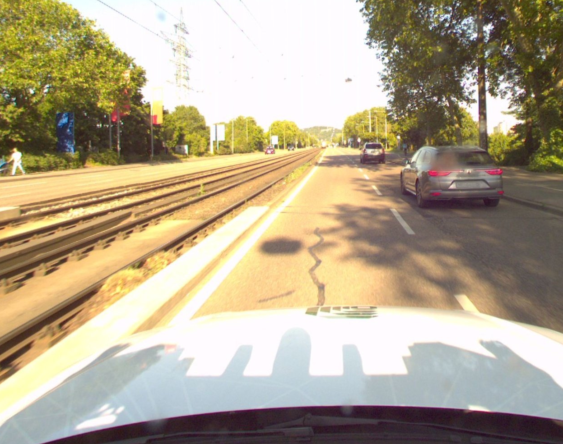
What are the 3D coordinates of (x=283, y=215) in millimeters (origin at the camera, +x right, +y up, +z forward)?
(108, 177, 9673)

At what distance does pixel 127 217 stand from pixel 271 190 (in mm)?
6617

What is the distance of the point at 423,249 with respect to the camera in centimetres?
631

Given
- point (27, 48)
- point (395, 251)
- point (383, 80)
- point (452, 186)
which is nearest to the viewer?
point (395, 251)

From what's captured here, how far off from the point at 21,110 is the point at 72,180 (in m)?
16.0

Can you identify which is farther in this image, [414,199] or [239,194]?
[239,194]

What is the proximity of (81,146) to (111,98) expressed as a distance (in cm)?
1727

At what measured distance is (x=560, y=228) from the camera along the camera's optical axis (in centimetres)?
727

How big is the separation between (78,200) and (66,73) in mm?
21416

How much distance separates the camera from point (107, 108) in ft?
111

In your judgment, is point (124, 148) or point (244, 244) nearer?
point (244, 244)

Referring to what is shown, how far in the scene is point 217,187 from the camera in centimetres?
1763

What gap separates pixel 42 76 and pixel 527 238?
3301cm

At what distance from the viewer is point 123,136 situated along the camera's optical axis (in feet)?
176

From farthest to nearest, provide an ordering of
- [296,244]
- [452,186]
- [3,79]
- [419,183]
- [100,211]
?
[3,79] > [100,211] > [419,183] > [452,186] > [296,244]

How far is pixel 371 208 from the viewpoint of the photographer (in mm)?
10452

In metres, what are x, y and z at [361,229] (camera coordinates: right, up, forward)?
(1.48, -0.12, 7.87)

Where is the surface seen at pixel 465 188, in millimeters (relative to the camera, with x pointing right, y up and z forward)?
(3749, 653, 8468)

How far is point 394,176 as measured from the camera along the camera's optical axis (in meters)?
20.4

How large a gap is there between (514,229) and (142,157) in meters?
61.0

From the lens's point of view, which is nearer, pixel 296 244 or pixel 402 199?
pixel 296 244

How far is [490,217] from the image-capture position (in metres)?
8.54

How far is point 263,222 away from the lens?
29.3 ft
